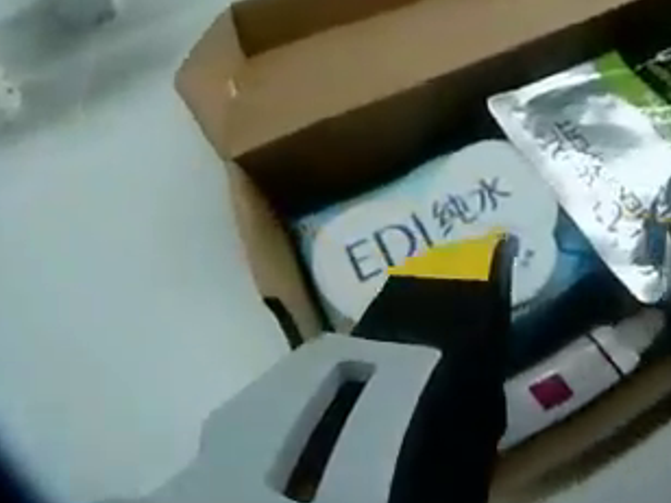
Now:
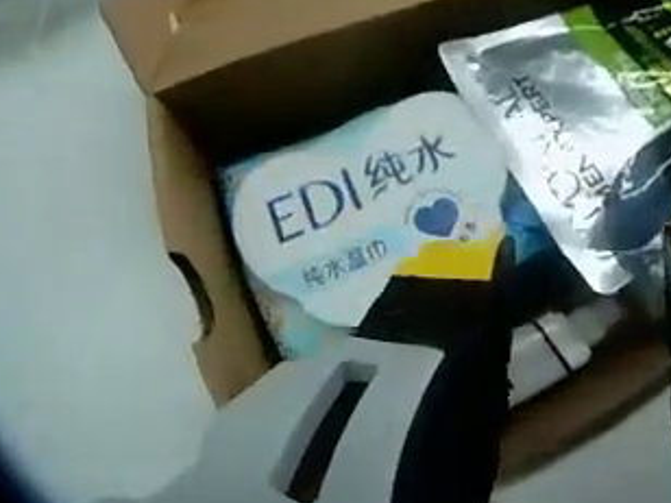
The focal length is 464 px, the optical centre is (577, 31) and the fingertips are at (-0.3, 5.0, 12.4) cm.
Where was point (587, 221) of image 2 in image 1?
[630, 242]
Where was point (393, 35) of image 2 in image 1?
[447, 93]
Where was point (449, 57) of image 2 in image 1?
[497, 109]
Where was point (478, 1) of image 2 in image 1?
[517, 55]
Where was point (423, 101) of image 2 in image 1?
[478, 149]
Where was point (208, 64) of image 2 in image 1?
[278, 130]
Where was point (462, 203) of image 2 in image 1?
[522, 235]
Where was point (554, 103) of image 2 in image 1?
[593, 142]
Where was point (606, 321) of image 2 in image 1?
[652, 329]
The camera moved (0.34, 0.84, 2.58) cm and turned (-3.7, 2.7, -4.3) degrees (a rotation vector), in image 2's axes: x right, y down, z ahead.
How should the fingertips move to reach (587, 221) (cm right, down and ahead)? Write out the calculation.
Same point in image 1: (630, 242)
Lens distortion: too large to triangulate
Estimated depth ≈ 15.4 cm
Right of the camera ≈ 0.4 cm
Down from the camera ≈ 6.7 cm
Offset = (right, down, depth) - fingertips = (0.4, 6.7, 15.4) - (-0.3, 5.0, 12.4) = (0.7, 1.7, 3.0) cm
Between the fingers? no
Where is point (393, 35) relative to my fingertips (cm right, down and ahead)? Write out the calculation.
Same point in image 1: (447, 93)
Lens distortion: too large to triangulate
Estimated depth ≈ 17.4 cm
Right of the camera ≈ -7.3 cm
Down from the camera ≈ 0.2 cm
Offset = (right, down, depth) - fingertips = (-7.3, 0.2, 17.4) - (-0.3, 5.0, 12.4) = (-7.0, -4.8, 5.0) cm
Between the fingers? no
